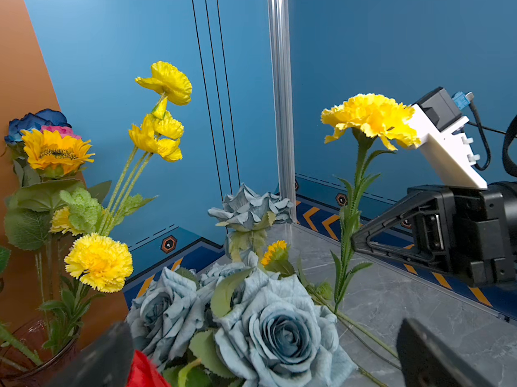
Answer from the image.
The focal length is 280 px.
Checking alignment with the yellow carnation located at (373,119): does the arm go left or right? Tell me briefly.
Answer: Right for the yellow carnation located at (373,119).
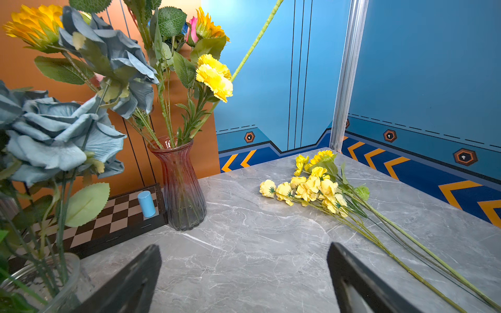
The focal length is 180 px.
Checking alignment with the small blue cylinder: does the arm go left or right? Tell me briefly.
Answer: Left for the small blue cylinder.
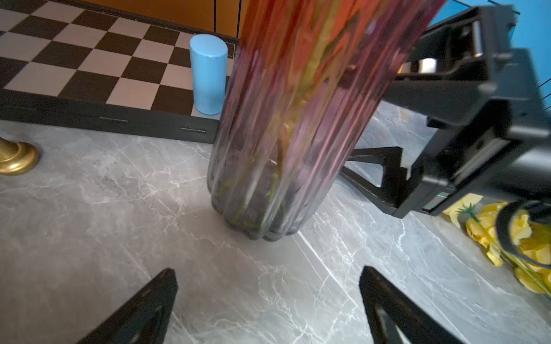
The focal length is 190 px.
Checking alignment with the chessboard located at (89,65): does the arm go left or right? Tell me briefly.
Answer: Left for the chessboard.
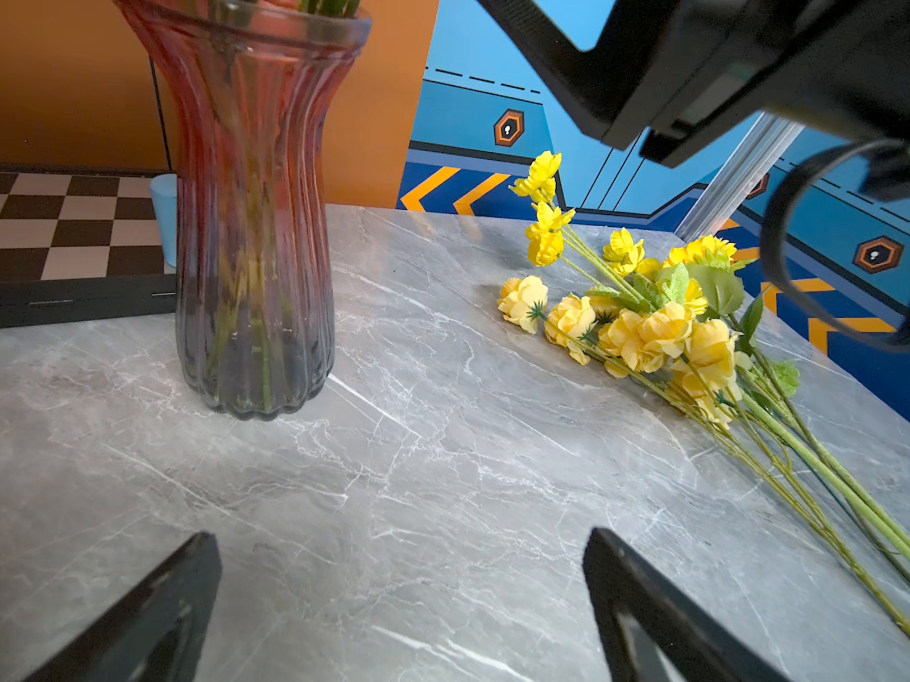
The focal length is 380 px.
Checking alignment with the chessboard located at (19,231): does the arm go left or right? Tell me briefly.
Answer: Left for the chessboard.
